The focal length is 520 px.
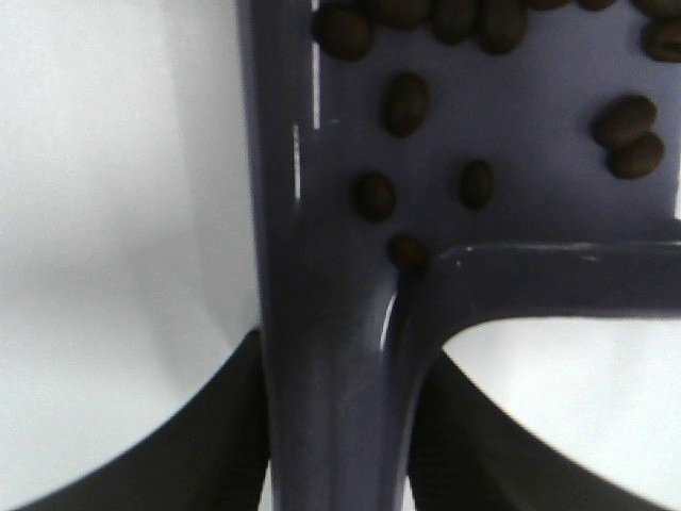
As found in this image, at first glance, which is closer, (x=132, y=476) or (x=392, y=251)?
(x=132, y=476)

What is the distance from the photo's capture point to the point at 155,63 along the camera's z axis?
104 millimetres

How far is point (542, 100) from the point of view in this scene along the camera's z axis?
0.10 metres

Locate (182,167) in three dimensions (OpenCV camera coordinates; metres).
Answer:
(-0.034, -0.014, 0.114)

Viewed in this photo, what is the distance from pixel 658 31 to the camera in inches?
3.87

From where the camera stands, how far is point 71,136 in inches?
4.26

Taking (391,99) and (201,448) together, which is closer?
(201,448)

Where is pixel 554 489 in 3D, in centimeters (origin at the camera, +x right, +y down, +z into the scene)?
(2.6, 3.1, 6.4)

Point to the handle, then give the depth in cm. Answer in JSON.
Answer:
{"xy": [335, 373], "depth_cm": 12.7}

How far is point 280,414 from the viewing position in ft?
0.42

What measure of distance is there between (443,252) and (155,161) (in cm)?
6.6

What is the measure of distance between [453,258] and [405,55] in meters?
0.05

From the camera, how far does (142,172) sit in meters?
0.11

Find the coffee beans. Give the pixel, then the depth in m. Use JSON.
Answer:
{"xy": [405, 100], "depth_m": 0.099}

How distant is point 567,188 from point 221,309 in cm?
8.5

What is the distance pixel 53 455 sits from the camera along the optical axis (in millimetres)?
149

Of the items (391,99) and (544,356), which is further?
(544,356)

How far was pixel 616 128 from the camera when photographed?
10.4cm

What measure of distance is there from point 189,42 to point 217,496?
3.14 inches
